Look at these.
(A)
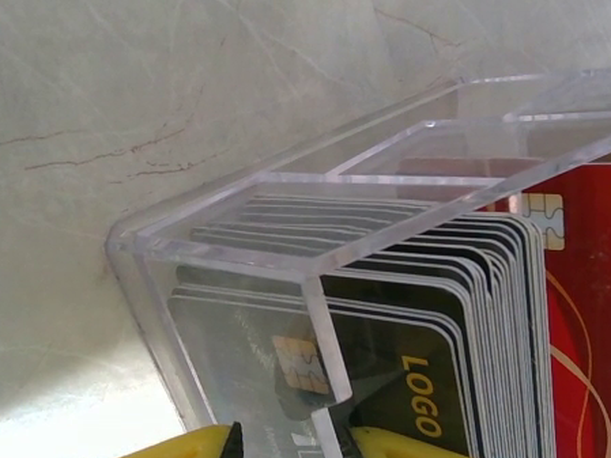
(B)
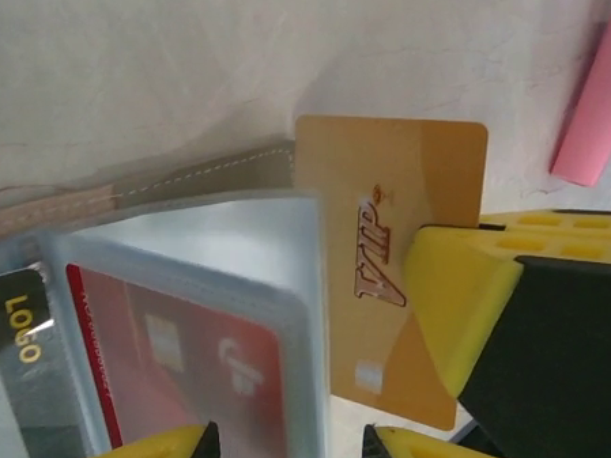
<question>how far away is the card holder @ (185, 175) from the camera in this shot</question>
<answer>5.4 in</answer>
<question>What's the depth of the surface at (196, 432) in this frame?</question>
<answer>3.2 in</answer>
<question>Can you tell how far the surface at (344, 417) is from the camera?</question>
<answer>8.3 in</answer>
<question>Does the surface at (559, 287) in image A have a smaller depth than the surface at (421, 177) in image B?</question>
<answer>yes</answer>
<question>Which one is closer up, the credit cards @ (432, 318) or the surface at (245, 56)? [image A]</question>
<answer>the credit cards @ (432, 318)</answer>
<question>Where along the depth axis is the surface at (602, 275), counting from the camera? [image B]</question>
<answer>3.8 in</answer>
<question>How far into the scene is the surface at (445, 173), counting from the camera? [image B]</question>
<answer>5.2 in</answer>
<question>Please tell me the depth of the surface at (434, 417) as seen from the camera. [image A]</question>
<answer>3.0 in</answer>
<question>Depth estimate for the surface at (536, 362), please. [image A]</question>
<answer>3.3 in</answer>
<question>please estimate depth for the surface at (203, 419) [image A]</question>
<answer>4.5 in</answer>
